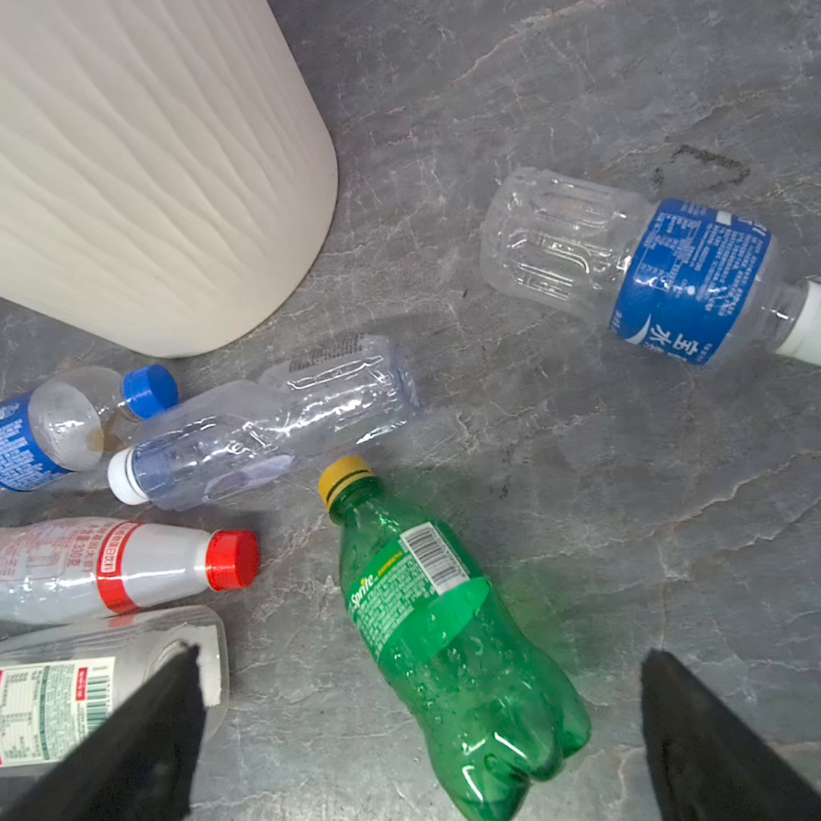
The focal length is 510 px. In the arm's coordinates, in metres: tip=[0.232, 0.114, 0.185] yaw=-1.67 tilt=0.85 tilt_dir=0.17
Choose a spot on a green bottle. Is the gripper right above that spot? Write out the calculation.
Green bottle: pixel (495, 705)
Where the gripper would land: (507, 629)
Gap right in the image ~ -0.004 m
Gap up in the image ~ -0.023 m
Image right, in the arm's axes = (cos(yaw), sin(yaw)) = (cos(-1.67), sin(-1.67)) = (-0.099, -0.995)
Image up, in the arm's axes = (-sin(yaw), cos(yaw)) = (0.995, -0.099)
Move = gap right * image right + gap up * image up = -0.004 * (-0.099, -0.995) + (-0.023) * (0.995, -0.099) = (-0.022, 0.006) m
Goal = tip + move = (0.232, 0.114) + (-0.022, 0.006) = (0.210, 0.120) m
Length of the move = sqrt((-0.022)**2 + 0.006**2) = 0.023 m
Lined up (within 0.02 m)? 0.023 >= 0.02, so no
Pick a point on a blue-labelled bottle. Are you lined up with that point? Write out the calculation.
Blue-labelled bottle: pixel (671, 270)
Where the gripper would land: (507, 629)
Gap right in the image ~ 0.081 m
Gap up in the image ~ 0.134 m
Image right, in the arm's axes = (cos(yaw), sin(yaw)) = (cos(-1.67), sin(-1.67)) = (-0.099, -0.995)
Image up, in the arm's axes = (-sin(yaw), cos(yaw)) = (0.995, -0.099)
Move = gap right * image right + gap up * image up = 0.081 * (-0.099, -0.995) + 0.134 * (0.995, -0.099) = (0.125, -0.094) m
Goal = tip + move = (0.232, 0.114) + (0.125, -0.094) = (0.357, 0.020) m
Length of the move = sqrt(0.125**2 + (-0.094)**2) = 0.156 m
Lined up (within 0.02 m)? 0.156 >= 0.02, so no
